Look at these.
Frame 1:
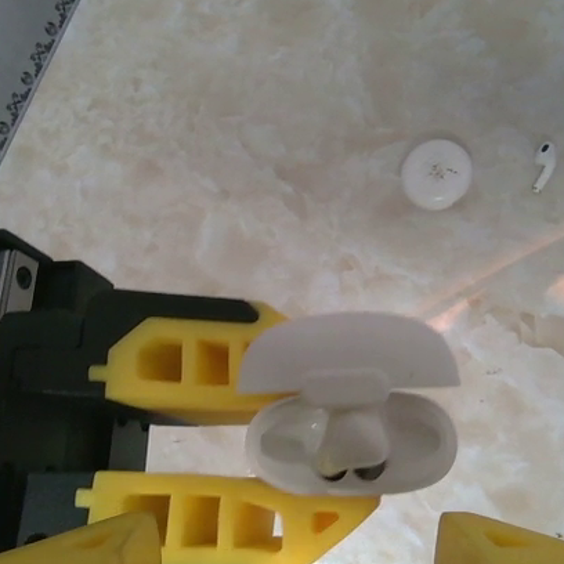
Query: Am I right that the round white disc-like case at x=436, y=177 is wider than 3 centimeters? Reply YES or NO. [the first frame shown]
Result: YES.
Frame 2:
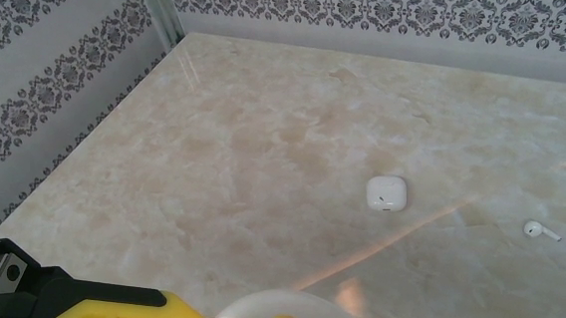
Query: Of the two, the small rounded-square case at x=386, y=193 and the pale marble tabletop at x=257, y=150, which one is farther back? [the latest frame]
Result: The pale marble tabletop.
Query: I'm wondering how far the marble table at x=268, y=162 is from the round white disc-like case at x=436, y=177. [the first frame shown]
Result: 13.9 centimeters.
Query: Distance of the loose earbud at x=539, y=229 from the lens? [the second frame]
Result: 39.8 centimeters.
